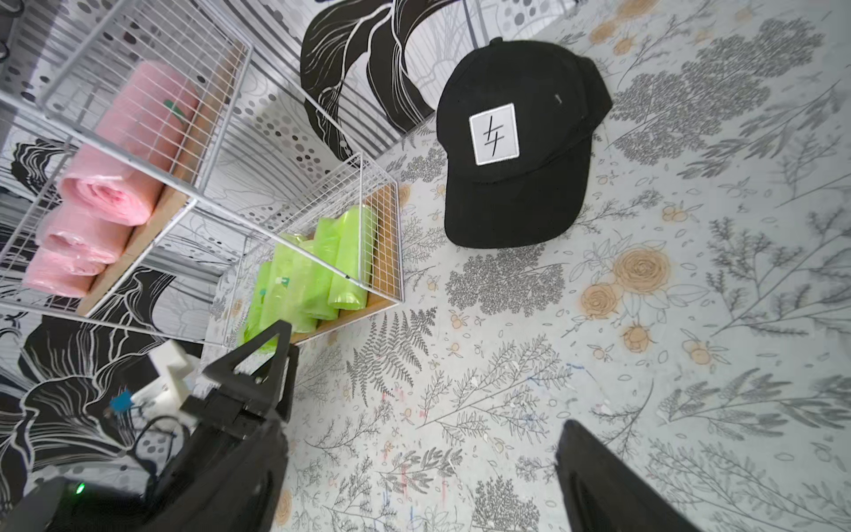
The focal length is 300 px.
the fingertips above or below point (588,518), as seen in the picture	Above.
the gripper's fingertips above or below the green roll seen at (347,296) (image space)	Below.
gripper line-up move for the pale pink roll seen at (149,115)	Left: 22.2 centimeters and up: 8.2 centimeters.
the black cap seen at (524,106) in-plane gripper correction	Right: 10.0 centimeters and up: 8.8 centimeters.
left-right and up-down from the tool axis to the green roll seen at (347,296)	Left: 10.0 centimeters and down: 12.1 centimeters.
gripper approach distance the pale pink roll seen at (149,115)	20.1 centimeters.
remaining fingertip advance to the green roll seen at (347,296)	27.1 centimeters.
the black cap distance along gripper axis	27.1 centimeters.
